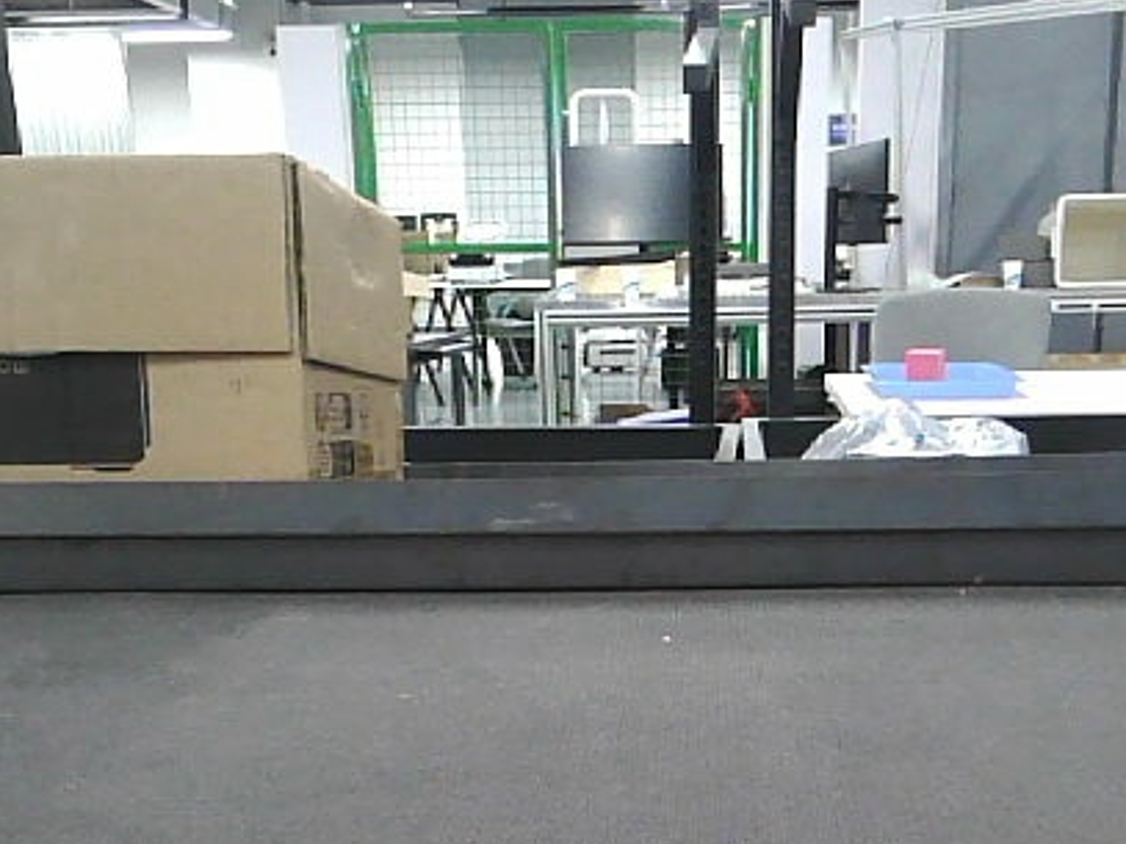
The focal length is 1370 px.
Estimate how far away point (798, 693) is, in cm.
73.8
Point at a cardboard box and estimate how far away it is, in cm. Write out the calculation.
Location: (81, 314)
Edges: (90, 159), (93, 474)
Size in the image = sqrt((93 - 90)^2 + (474 - 159)^2) = 315 px
Physical size: about 21.4 cm
Depth = focal length * physical size / size in the image = 1370 * 21.4 / 315 = 93.1 cm
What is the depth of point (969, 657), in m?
0.786
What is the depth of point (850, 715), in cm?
70.3
